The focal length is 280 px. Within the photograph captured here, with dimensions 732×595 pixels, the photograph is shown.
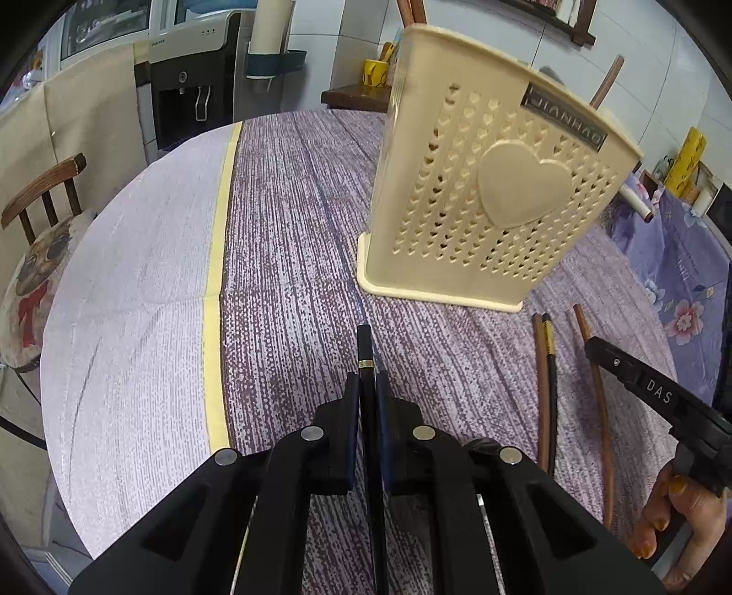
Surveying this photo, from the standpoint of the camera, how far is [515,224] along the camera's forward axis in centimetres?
13.1

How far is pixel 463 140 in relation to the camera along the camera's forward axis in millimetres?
98

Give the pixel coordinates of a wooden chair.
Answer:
(45, 183)

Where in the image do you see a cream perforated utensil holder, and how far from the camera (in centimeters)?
(494, 206), 12.4 centimeters

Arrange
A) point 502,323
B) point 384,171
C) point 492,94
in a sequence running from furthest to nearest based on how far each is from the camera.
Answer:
point 502,323 > point 384,171 > point 492,94

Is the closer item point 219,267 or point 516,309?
point 219,267

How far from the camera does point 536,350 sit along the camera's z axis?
17.8 centimetres

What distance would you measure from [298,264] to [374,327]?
2.70 inches

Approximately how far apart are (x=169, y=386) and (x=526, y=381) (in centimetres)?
21.7

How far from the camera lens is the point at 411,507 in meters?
0.108

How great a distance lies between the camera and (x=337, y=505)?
10.4 cm

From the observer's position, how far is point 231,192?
0.738 ft

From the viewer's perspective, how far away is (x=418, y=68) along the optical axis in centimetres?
7.5

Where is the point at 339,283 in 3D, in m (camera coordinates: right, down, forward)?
(-0.018, -0.015, 0.181)

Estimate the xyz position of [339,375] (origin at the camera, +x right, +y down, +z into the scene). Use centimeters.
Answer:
(-1.5, 3.6, 14.5)

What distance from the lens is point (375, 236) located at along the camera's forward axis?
6.03 inches

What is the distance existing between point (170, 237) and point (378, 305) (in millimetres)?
173

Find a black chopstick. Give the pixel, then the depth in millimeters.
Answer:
(365, 348), 135 millimeters

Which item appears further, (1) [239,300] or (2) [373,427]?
(1) [239,300]

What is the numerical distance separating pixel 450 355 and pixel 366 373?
6.7 centimetres
